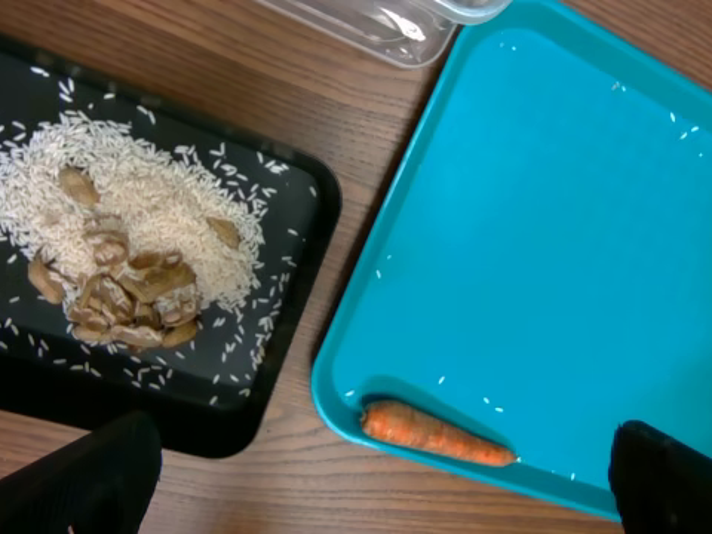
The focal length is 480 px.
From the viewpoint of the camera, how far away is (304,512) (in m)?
0.350

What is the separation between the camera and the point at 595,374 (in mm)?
347

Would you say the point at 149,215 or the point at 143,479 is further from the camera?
the point at 149,215

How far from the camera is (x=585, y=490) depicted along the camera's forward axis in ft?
1.208

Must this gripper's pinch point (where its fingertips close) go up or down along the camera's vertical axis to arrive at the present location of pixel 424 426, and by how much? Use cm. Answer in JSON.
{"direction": "down", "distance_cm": 7.3}

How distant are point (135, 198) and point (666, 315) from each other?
1.211ft

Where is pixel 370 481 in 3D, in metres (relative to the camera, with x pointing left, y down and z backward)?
(-0.011, 0.156, -0.350)

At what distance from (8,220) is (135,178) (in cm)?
7.4

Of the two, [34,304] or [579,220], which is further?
[579,220]

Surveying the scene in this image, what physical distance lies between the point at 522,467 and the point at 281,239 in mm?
248

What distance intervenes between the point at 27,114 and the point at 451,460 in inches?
13.26

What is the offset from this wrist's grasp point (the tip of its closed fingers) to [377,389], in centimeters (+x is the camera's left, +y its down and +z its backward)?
(-1.0, 5.0, -23.6)

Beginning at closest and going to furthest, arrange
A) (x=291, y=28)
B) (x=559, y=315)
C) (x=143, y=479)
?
(x=143, y=479) → (x=291, y=28) → (x=559, y=315)

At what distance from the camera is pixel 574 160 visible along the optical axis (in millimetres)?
308

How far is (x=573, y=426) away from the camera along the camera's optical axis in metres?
0.356

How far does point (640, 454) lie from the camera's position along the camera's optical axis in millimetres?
82

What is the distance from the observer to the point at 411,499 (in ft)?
1.174

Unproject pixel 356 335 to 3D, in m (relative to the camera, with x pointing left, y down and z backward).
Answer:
(-0.001, 0.046, -0.320)

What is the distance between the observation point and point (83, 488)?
2.94 inches

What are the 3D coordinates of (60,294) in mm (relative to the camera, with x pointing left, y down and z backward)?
(172, 16, -291)

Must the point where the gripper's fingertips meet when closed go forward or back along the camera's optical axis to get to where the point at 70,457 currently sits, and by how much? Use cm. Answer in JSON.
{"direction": "back", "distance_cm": 2.1}

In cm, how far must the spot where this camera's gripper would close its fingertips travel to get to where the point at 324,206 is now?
21.5

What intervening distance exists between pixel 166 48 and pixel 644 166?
0.308 m

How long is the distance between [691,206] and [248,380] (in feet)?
1.080

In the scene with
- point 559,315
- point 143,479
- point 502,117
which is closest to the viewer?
point 143,479

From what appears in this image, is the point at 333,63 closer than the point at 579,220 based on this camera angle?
Yes

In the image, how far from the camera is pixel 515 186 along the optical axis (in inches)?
12.09
